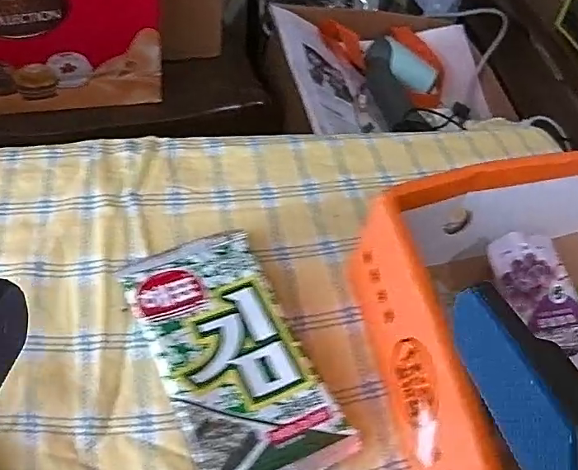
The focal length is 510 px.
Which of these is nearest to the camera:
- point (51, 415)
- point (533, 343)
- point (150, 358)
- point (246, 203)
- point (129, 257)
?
point (533, 343)

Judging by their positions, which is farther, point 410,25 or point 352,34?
point 410,25

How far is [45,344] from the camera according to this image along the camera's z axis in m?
0.25

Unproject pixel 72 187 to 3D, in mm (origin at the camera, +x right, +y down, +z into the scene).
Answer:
(-139, -28, 306)

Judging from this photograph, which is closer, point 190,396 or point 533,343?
point 533,343

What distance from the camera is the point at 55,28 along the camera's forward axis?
1.621 ft

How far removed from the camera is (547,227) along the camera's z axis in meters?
0.33

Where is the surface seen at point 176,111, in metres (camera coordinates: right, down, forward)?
(-0.144, -0.156, 0.626)

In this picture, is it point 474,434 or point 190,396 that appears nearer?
point 474,434

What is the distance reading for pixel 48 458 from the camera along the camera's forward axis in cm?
21.2

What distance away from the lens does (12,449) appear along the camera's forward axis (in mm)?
210

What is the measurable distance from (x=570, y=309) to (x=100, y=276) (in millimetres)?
282

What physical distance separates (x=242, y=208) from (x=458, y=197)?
13.3cm

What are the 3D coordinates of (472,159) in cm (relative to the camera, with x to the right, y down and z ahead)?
(14.5, -5.4, 38.1)

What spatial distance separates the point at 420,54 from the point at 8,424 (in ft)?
2.33

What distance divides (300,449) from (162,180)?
0.621 ft

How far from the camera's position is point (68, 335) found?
253 mm

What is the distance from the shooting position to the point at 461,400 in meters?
0.19

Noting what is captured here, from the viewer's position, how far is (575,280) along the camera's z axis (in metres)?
0.32

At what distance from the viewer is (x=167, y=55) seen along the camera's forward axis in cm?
67.1

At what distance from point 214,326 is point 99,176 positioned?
0.432 ft

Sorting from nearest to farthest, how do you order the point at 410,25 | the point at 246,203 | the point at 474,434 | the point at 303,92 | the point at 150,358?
the point at 474,434
the point at 150,358
the point at 246,203
the point at 303,92
the point at 410,25

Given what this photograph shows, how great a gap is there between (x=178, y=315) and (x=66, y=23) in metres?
0.41
